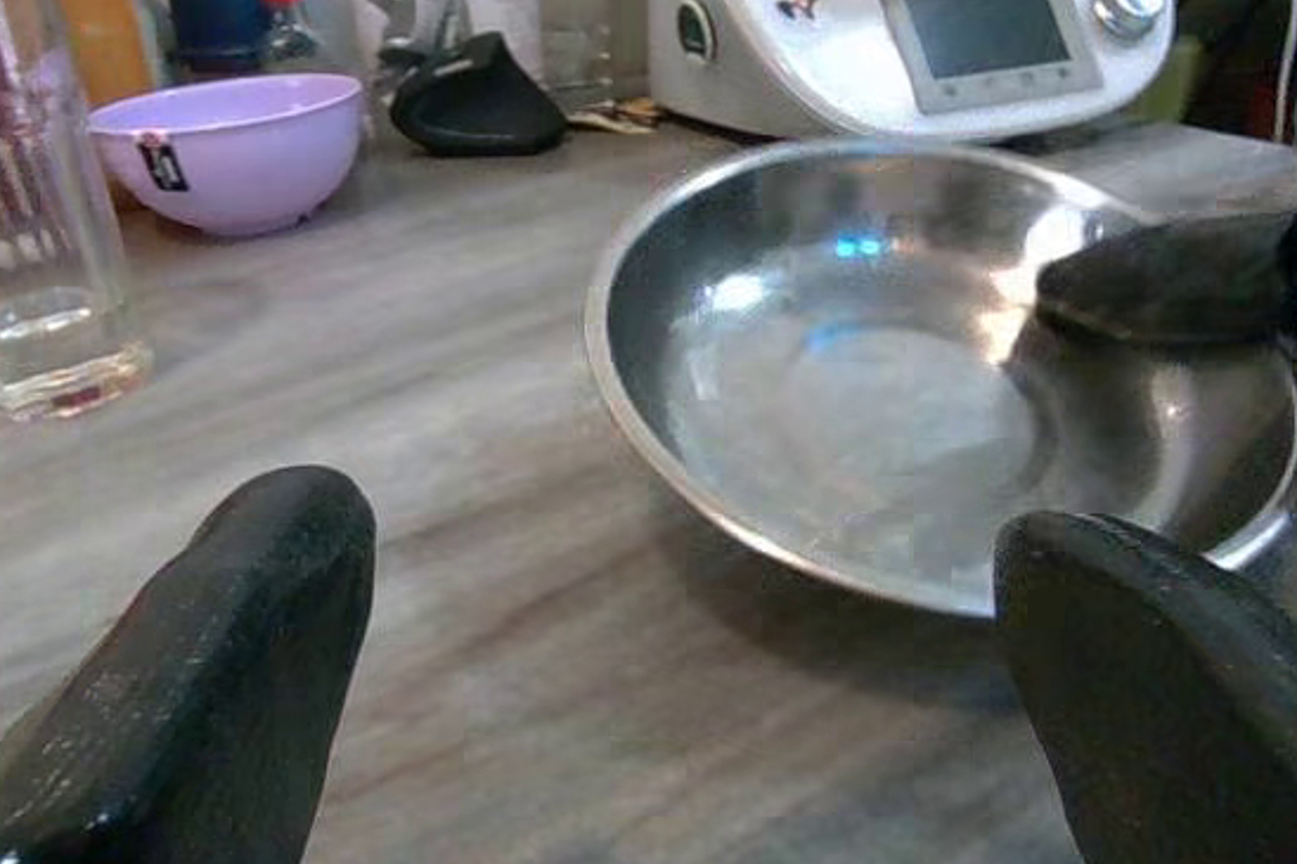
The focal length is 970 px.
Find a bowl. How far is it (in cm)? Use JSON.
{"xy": [824, 356], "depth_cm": 25.5}
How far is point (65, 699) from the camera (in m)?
0.063
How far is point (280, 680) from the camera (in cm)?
7.4
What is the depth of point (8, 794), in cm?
5.6
